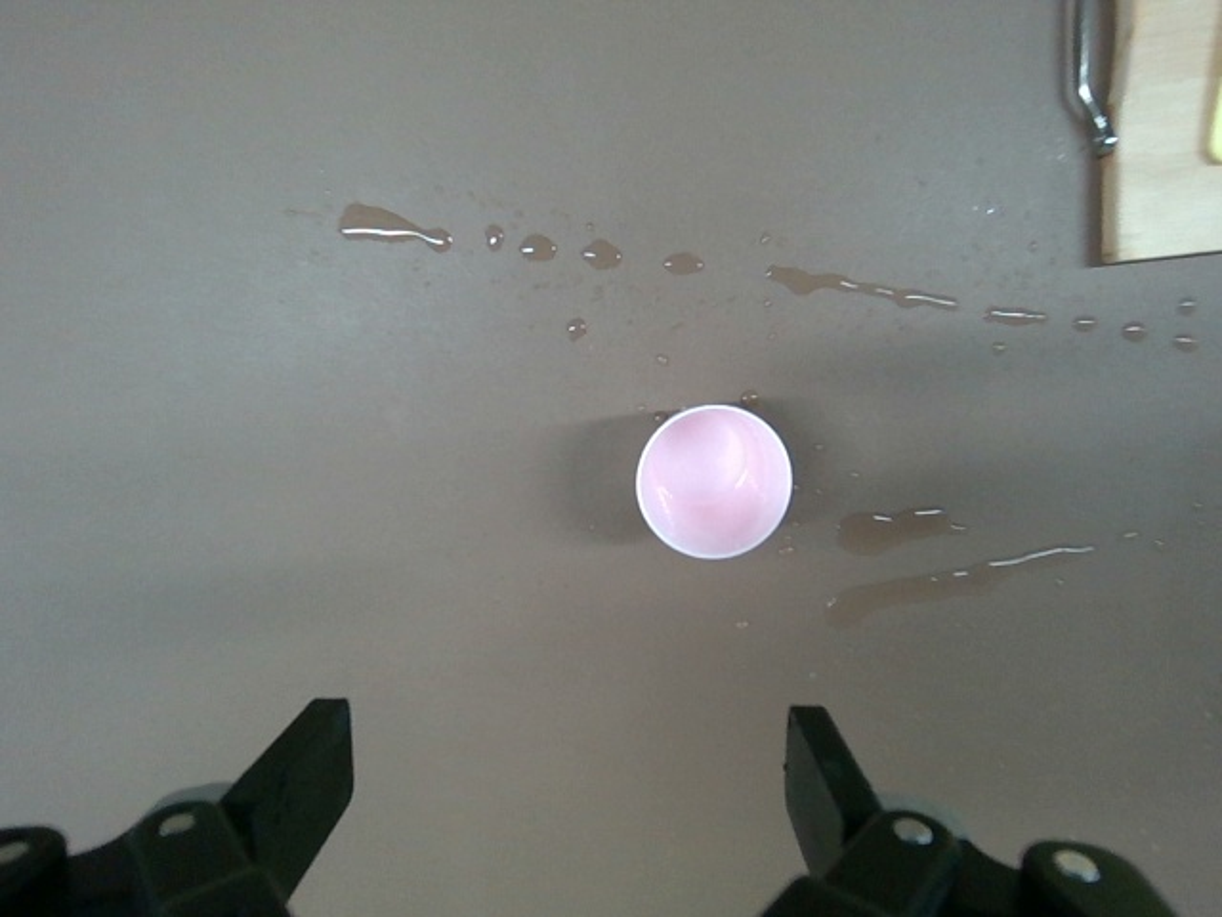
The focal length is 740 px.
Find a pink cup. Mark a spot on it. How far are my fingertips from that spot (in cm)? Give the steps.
Where the fingertips would meet: pixel (570, 746), depth ~ 16.4 cm
Pink cup: pixel (715, 472), depth ~ 42.9 cm
Forward = object depth - fingertip depth = 42.9 - 16.4 = 26.5 cm
Right of the fingertips ~ 6.7 cm
Down from the fingertips ~ -5.9 cm
Distance = sqrt(forward**2 + right**2 + down**2) = sqrt(26.5**2 + 6.7**2 + (-5.9)**2) = 28.0 cm
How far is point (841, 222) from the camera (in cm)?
41.9
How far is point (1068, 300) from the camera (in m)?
0.426
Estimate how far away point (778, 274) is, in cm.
42.5
